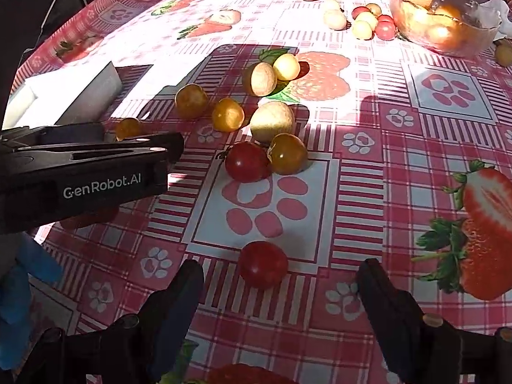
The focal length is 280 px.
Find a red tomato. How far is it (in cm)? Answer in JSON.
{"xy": [262, 263], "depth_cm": 11.4}
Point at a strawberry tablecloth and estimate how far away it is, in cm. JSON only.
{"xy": [448, 136], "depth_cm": 16.3}
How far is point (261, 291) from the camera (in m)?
0.123
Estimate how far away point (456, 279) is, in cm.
11.3
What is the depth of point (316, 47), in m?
0.237
